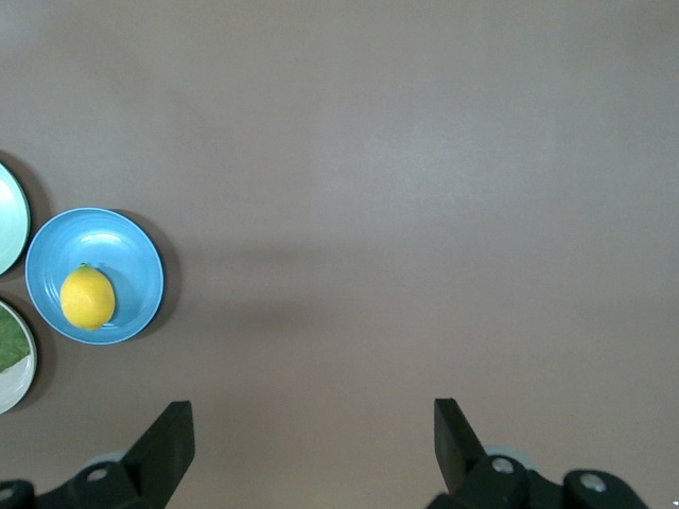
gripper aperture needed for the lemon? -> 0.078 meters
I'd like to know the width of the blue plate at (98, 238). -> 0.194 meters
